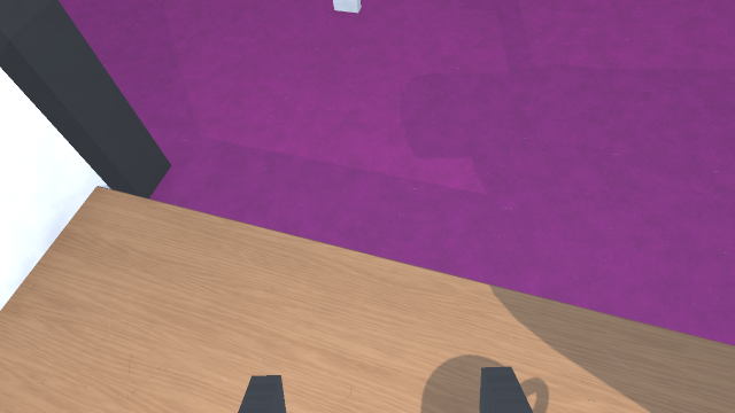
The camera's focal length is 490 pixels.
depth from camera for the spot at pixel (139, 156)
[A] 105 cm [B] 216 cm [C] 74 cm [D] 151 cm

[D]

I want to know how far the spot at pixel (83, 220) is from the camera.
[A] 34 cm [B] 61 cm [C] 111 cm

[B]

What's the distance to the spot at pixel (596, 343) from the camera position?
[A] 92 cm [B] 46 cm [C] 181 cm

[B]

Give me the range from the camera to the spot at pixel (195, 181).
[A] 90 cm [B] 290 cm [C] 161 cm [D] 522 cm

[C]

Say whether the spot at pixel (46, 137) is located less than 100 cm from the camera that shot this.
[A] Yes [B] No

[A]

